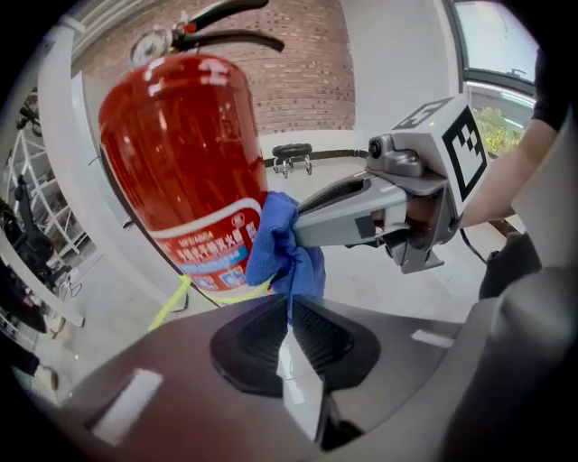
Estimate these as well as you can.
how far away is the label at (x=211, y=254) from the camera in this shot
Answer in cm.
9.5 cm.
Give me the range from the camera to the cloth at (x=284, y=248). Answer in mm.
111 mm.
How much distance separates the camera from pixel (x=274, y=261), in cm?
10.5 cm.
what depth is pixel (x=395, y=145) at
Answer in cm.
9.1 cm.
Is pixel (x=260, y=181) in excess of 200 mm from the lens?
No.
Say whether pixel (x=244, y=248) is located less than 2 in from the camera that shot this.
No.
